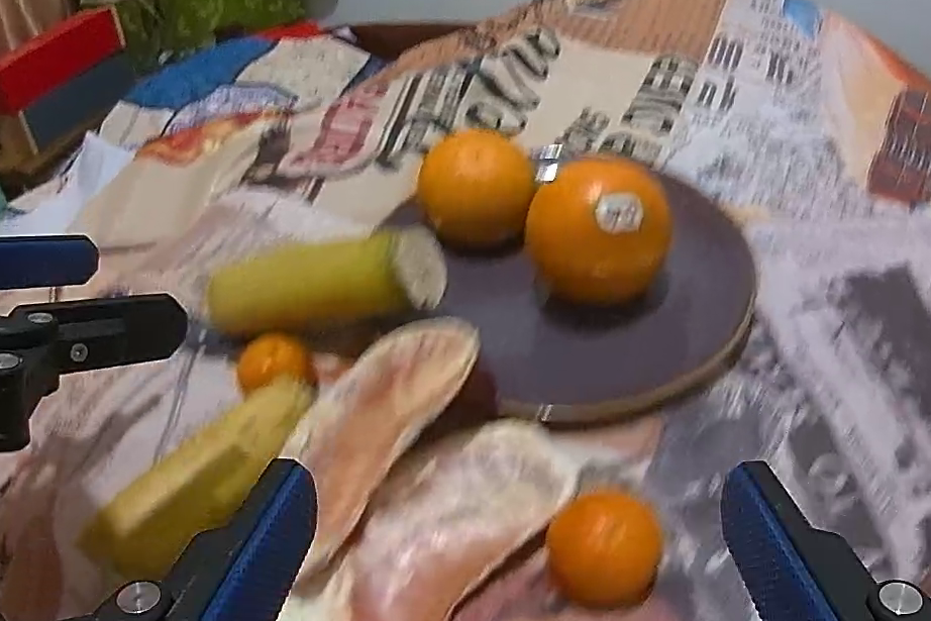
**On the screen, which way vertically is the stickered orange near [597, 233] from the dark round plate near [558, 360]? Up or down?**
up

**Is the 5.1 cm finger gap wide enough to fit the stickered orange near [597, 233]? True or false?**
false

